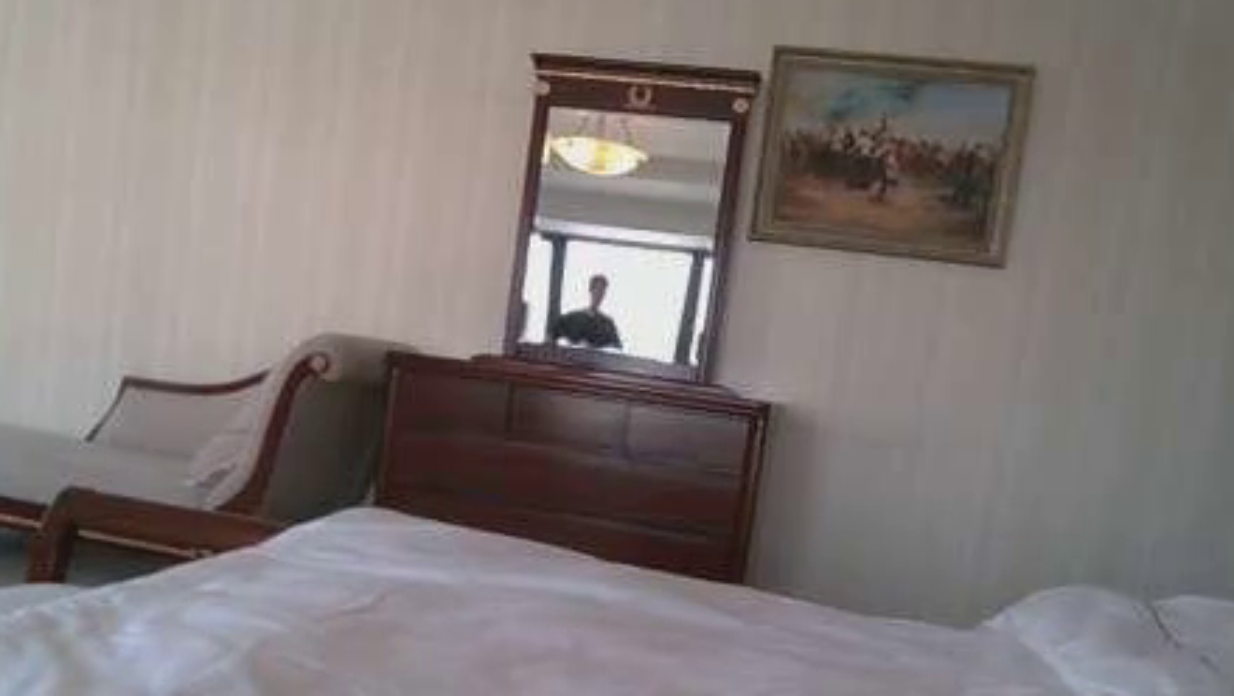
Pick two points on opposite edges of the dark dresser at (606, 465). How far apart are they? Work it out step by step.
Real size ≈ 112.1 cm
Opposite edges: (388, 431), (756, 489)
Size in the image = √((756 - 388)² + (489 - 431)²) = 373 px
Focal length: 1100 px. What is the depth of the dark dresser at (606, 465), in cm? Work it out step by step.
Distance = focal length · real size / size in the image = 1100 · 112.1 / 373 = 330.6 cm
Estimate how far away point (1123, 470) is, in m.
3.38
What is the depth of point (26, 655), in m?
0.92
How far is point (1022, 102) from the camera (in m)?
3.33
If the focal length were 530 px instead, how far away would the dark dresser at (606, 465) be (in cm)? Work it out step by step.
Distance = focal length · real size / size in the image = 530 · 112.1 / 373 = 159.3 cm
